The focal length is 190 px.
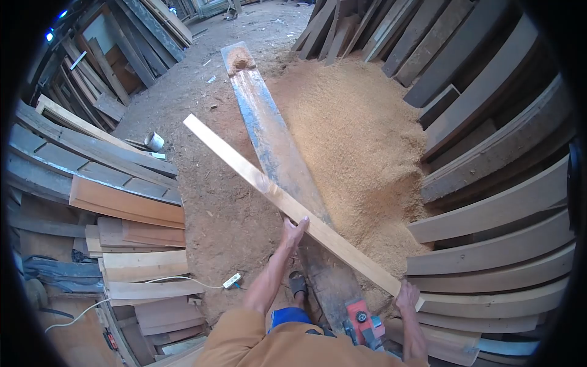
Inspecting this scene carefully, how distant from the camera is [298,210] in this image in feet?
2.11

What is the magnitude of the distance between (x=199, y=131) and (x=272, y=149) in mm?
346

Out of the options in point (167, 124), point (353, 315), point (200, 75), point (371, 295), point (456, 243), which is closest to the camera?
point (353, 315)

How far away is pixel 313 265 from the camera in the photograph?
691mm

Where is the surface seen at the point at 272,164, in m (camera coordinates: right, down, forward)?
(-0.092, -0.095, 0.806)

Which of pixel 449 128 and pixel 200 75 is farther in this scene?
pixel 200 75

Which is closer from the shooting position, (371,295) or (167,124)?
(371,295)

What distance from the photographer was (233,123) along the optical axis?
1699 millimetres

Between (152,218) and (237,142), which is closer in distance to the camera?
(152,218)

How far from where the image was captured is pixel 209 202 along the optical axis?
1477mm

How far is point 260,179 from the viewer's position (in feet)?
2.22

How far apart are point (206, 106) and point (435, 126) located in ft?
7.04

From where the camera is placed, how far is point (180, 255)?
1312 mm

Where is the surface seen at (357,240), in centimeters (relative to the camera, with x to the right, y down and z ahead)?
(31.7, 26.7, 87.9)

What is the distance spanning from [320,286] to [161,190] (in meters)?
1.42

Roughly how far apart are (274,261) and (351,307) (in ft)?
1.29

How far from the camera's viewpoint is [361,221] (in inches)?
34.39

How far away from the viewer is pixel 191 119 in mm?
759

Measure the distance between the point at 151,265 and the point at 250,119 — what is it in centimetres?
126.8

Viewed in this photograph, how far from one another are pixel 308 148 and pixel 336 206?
1.231 feet

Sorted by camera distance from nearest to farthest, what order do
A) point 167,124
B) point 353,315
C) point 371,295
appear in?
point 353,315
point 371,295
point 167,124

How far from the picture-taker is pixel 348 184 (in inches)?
34.34

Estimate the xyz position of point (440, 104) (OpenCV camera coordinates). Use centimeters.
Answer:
(68.1, -37.9, 61.3)
